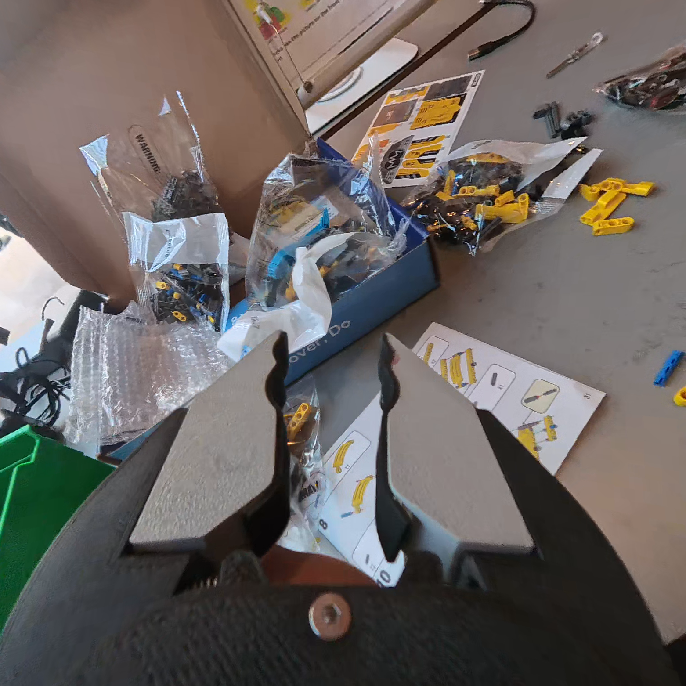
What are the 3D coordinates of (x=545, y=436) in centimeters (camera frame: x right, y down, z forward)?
(12.6, 6.0, 22.0)

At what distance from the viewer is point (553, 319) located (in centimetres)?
26.0

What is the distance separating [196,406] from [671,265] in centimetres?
31.1

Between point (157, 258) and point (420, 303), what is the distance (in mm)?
271

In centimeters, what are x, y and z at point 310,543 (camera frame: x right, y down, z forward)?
(-2.3, 13.9, 23.3)

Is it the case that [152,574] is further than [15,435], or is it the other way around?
[15,435]

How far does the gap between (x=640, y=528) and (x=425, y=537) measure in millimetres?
193

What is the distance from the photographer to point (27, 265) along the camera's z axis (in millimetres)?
2826

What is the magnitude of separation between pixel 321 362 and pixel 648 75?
14.87 inches

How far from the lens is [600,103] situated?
0.352 metres

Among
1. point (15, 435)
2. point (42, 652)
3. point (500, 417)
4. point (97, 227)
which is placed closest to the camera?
point (42, 652)

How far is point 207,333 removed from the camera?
397mm

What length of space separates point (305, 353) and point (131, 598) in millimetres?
250

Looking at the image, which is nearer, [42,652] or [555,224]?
[42,652]

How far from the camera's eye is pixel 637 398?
8.44 inches

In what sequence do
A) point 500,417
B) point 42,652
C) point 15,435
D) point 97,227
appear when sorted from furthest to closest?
point 97,227
point 15,435
point 500,417
point 42,652

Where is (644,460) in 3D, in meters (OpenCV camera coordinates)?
(0.168, 0.067, 0.197)

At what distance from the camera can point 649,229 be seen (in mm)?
268

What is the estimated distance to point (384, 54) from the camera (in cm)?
57.8

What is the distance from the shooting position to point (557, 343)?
0.820ft

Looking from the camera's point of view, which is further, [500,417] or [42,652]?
[500,417]

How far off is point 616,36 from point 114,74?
1.683ft

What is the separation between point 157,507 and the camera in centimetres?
6.5
